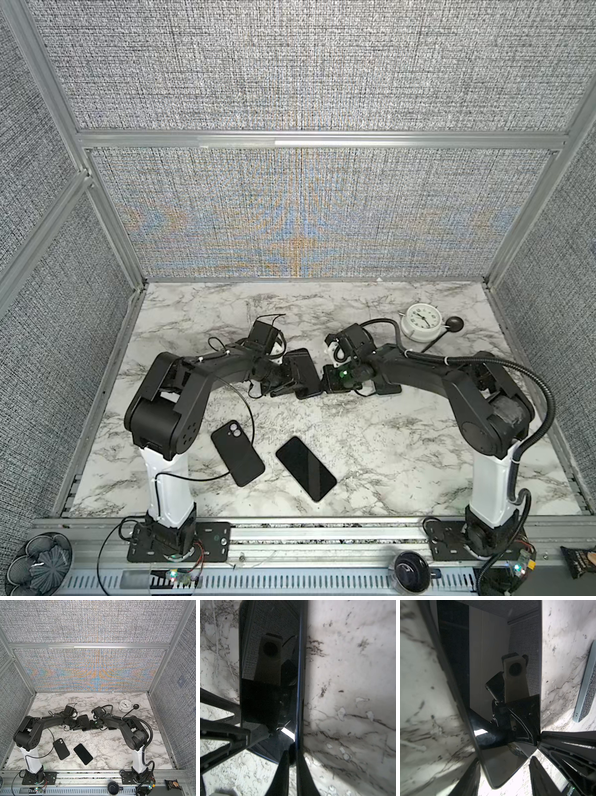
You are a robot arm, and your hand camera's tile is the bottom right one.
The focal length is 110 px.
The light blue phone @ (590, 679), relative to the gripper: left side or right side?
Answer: Right, judging by the image.
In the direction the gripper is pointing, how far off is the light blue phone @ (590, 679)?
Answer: It's 12.5 centimeters.
